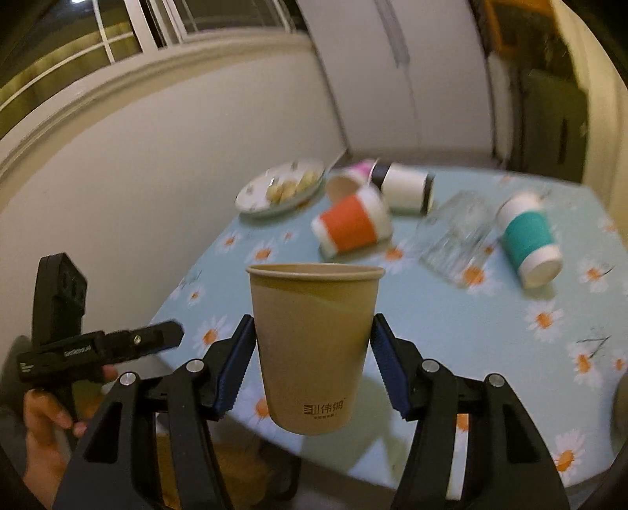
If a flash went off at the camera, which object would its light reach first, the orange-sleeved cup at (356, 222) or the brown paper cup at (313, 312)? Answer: The brown paper cup
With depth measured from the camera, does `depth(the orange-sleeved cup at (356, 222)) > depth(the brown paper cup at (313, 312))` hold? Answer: Yes
